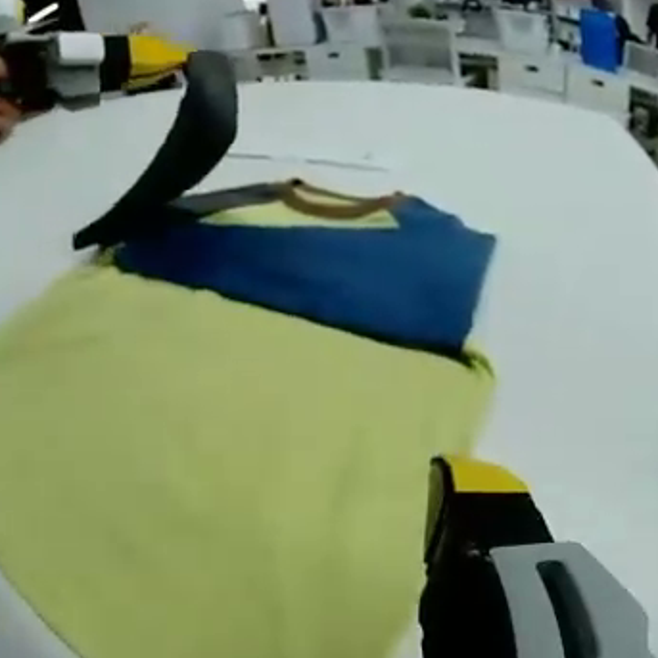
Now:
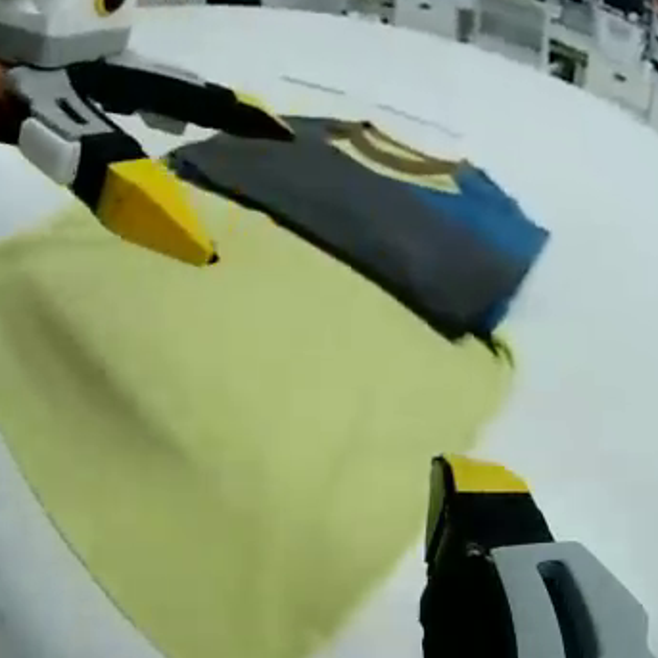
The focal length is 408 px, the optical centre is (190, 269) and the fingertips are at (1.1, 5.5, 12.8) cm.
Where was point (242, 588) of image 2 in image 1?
[264, 648]
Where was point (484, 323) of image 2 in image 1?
[451, 340]
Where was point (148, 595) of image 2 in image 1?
out of view
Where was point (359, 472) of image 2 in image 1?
[358, 511]
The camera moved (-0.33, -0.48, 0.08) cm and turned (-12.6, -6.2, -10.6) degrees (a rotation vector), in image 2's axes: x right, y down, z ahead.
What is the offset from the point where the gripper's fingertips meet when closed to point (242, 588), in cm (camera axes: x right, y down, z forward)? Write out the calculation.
Match in image 1: (264, 648)
Lens distortion: too large to triangulate
Estimated depth ≈ 13.2 cm
Right of the camera ≈ 2.2 cm
Down from the camera ≈ 13.4 cm
From the fingertips = (right, down, depth) - fingertips = (2.2, 13.4, 13.2) - (1.1, 5.5, 12.8) = (1.1, 7.9, 0.4) cm
Is that point where the fingertips would close? no
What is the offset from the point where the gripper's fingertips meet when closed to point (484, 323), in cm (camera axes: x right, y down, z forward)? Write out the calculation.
Match in image 1: (451, 340)
Lens distortion: too large to triangulate
Estimated depth ≈ 19.6 cm
Right of the camera ≈ 17.6 cm
Down from the camera ≈ 3.2 cm
From the fingertips = (right, down, depth) - fingertips = (17.6, 3.2, 19.6) - (1.1, 5.5, 12.8) = (16.5, -2.3, 6.8) cm
Is that point where the fingertips would close? no
